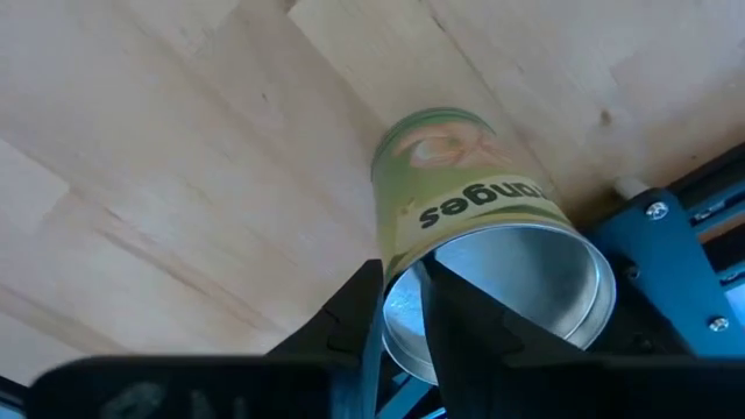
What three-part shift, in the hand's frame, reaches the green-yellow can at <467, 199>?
The displacement from the fingertips to the green-yellow can at <467, 199> in the end-effector frame is 1.6 cm right, 2.1 cm up and 0.2 cm forward.
